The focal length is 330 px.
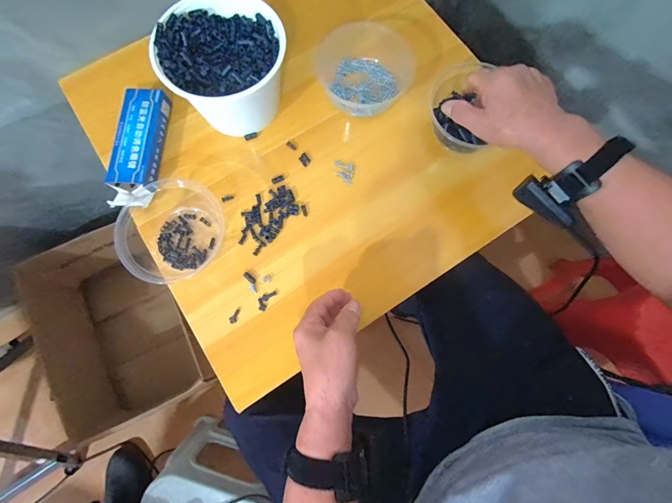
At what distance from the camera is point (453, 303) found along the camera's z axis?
52.7 cm

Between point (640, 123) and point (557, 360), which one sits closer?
point (557, 360)

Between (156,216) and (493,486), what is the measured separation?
0.50 m

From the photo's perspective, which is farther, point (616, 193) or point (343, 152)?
point (343, 152)

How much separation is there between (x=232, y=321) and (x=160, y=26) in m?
0.39

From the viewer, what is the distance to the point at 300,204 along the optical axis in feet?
1.61

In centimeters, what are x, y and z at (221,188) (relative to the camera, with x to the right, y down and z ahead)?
(-17.1, -9.4, 49.9)

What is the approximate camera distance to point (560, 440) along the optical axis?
0.32 metres

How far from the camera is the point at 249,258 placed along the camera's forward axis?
0.47 m

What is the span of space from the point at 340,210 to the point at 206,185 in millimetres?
203

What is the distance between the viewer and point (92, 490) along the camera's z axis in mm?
884

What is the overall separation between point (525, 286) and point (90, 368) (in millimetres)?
1216

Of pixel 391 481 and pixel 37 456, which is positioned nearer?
pixel 391 481

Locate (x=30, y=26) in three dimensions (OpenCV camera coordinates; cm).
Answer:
(-42.3, -31.2, 46.4)

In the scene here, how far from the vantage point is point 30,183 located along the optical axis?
2.235ft

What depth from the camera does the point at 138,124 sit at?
48.2cm

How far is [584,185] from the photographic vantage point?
33.3cm

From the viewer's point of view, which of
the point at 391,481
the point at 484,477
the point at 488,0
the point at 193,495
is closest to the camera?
the point at 484,477

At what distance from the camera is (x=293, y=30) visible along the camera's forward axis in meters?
0.56

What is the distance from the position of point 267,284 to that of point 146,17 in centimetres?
46.5

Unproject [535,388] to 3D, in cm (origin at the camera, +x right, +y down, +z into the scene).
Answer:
(26.9, 18.4, 45.2)

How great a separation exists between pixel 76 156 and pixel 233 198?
1.430 ft

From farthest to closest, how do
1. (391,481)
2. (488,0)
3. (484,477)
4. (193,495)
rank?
(488,0), (193,495), (391,481), (484,477)
